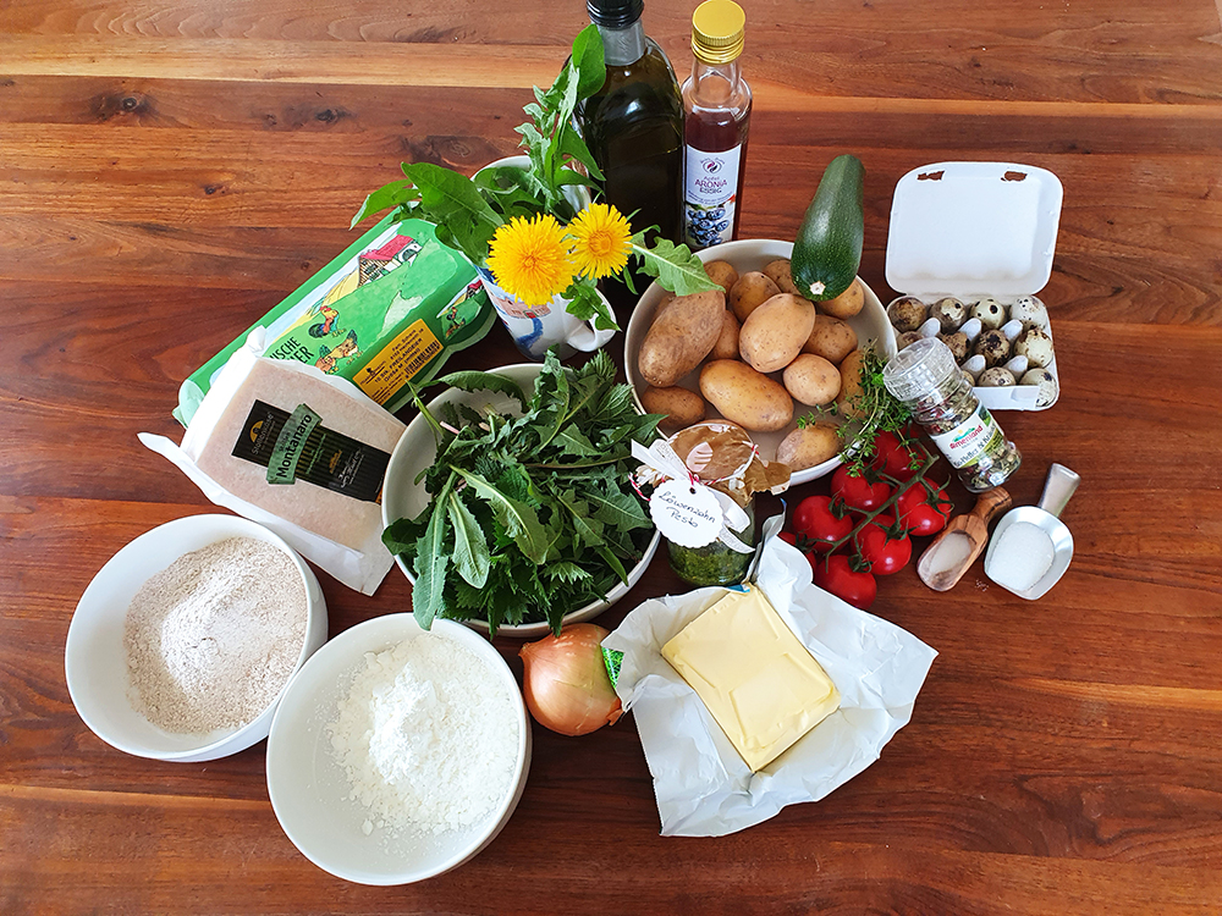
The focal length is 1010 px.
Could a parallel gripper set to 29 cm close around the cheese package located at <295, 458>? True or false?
true
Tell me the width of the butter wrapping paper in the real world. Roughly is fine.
~20 cm
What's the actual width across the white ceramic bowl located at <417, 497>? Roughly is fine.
~19 cm
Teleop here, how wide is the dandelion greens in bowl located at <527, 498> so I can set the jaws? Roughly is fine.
~17 cm
